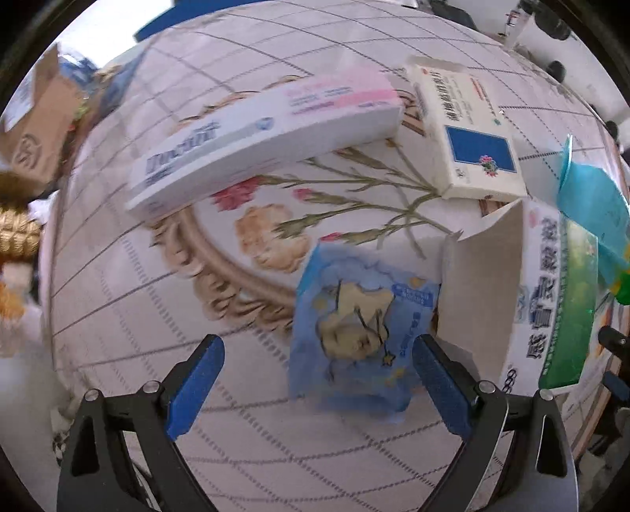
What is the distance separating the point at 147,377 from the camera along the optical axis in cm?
19.5

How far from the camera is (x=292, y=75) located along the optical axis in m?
0.197

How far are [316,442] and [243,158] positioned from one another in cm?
23.9

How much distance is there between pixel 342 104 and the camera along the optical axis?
14.9 centimetres

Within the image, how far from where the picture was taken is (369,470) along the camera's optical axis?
0.164m

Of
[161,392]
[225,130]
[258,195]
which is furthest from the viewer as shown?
[258,195]

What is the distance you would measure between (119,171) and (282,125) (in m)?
0.241

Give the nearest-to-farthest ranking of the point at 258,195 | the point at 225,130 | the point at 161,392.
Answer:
the point at 161,392
the point at 225,130
the point at 258,195

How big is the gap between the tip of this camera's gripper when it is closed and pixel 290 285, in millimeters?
60

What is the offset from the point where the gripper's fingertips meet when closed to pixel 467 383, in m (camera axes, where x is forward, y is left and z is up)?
(-0.059, -0.057, -0.009)

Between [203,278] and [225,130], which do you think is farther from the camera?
[203,278]

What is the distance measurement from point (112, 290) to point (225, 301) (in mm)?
164

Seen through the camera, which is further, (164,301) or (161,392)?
(164,301)

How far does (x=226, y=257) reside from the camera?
19.1 centimetres

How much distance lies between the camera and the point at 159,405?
0.202 feet

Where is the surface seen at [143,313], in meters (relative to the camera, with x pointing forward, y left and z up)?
(0.199, 0.177, -0.046)

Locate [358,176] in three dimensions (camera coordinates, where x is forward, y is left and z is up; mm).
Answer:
(183, -33, 73)

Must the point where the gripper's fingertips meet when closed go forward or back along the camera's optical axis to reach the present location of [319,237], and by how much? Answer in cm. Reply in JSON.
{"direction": "forward", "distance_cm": 5.2}

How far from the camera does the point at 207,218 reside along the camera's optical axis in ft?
0.643

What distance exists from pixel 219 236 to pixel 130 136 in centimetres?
23.5

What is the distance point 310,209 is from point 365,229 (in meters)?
0.045

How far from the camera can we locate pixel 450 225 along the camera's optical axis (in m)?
0.170

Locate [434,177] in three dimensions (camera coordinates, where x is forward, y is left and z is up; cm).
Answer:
(17.4, -9.6, 7.5)

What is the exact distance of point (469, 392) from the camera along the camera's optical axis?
0.067 metres

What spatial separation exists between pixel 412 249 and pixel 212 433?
0.807 ft

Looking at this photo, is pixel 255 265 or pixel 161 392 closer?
pixel 161 392

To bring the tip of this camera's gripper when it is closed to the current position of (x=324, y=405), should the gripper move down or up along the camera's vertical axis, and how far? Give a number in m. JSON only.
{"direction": "down", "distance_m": 0.073}
